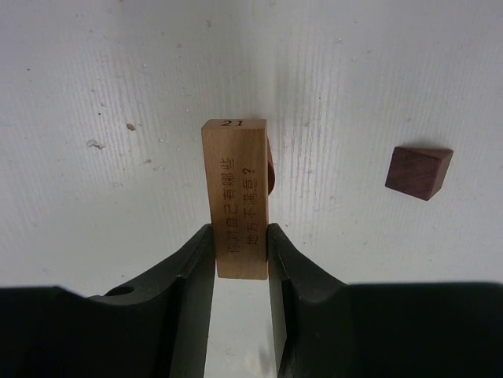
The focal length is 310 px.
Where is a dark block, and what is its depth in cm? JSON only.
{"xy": [418, 169], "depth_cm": 19.8}
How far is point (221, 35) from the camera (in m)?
0.17
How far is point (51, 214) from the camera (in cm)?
22.3
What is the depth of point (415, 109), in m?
0.19
